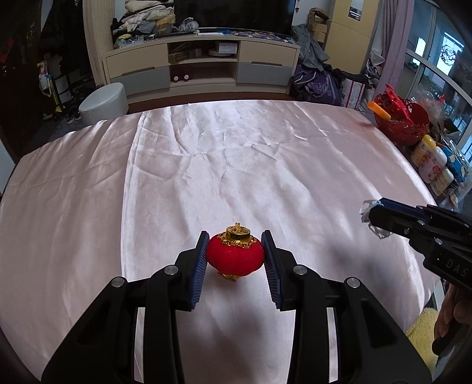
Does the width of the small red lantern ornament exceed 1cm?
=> yes
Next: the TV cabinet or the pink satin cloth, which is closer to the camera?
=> The pink satin cloth is in front.
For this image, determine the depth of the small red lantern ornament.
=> 9.7cm, roughly.
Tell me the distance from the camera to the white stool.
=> Estimated at 71.8cm.
